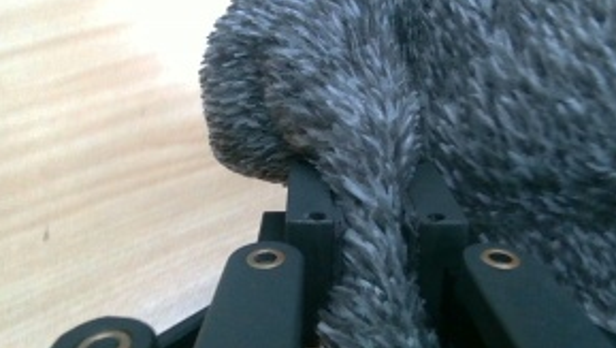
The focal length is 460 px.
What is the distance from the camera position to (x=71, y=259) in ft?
0.65

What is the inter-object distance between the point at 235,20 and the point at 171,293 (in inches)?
4.77

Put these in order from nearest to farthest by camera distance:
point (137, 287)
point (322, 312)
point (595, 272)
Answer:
point (322, 312) → point (595, 272) → point (137, 287)

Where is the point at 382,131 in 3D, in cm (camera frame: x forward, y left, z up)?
(9.6, -1.6, 0.9)

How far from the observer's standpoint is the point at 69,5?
0.964 ft

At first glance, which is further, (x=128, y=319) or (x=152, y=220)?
(x=152, y=220)

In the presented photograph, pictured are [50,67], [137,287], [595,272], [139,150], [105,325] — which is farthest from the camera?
[50,67]

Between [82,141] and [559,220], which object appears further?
[82,141]

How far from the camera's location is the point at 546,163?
10.6 centimetres

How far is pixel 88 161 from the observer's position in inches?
8.98

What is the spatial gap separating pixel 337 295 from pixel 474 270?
25 millimetres

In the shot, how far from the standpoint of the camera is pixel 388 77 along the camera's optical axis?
103 millimetres

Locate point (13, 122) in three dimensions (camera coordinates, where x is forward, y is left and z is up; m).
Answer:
(0.239, 0.149, 0.026)

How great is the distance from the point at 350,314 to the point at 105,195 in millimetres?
171

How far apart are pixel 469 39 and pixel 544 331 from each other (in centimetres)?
7.9

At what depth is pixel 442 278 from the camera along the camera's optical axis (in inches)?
3.33

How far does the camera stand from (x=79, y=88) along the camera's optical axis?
0.25m

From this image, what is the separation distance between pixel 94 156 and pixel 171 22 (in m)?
0.10

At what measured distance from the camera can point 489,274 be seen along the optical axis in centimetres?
7.1

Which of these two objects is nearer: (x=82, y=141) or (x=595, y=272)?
(x=595, y=272)

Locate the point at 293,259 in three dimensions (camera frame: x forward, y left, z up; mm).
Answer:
(77, 2, -14)

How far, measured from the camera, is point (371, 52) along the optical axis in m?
0.10

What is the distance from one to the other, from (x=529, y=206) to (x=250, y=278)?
76 mm
